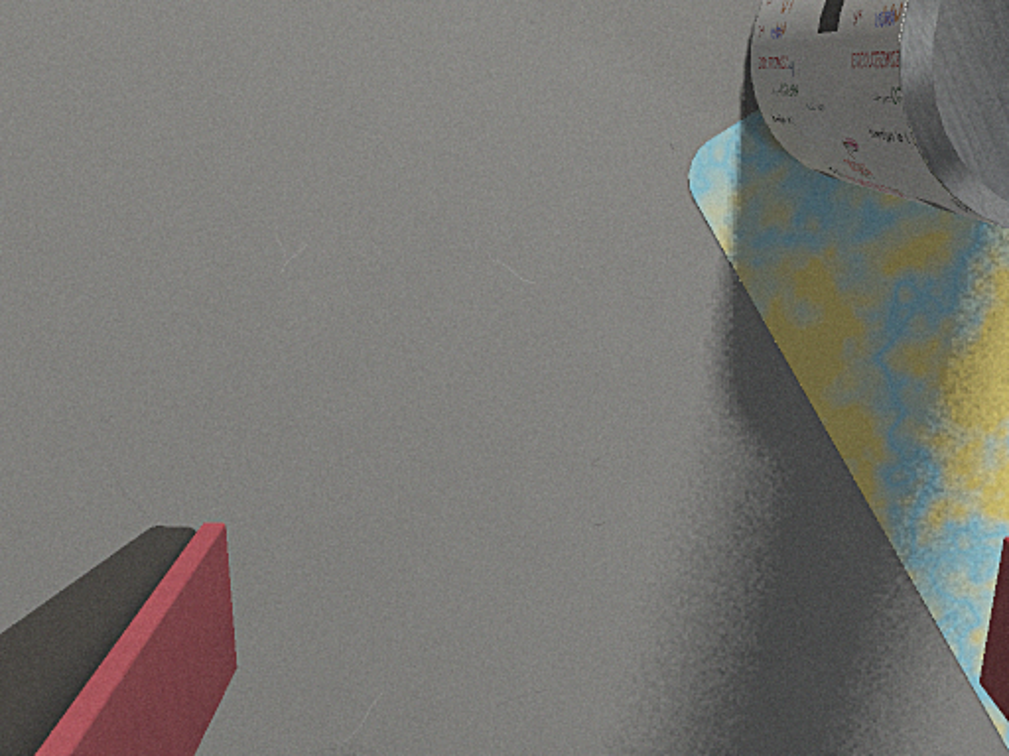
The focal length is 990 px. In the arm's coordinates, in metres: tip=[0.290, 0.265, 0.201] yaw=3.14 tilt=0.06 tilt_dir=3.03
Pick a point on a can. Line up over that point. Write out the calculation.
Can: at (891, 95)
Spot straight below the gripper: (517, 259)
Gap right in the picture ≈ 0.066 m
Gap up in the picture ≈ 0.050 m
Picture right, in the arm's axes = (cos(yaw), sin(yaw)) = (cos(3.14), sin(3.14)) = (-1.000, 0.002)
Picture up, in the arm's axes = (-sin(yaw), cos(yaw)) = (-0.002, -1.000)
Move = gap right × picture right + gap up × picture up = 0.066 × (-1.000, 0.002) + 0.050 × (-0.002, -1.000) = (-0.066, -0.050) m
New position = tip + move = (0.290, 0.265) + (-0.066, -0.050) = (0.224, 0.215) m
Length of the move = √((-0.066)² + (-0.050)²) = 0.083 m
Already lined up (within 0.02 m)? 0.083 ≥ 0.02, so no
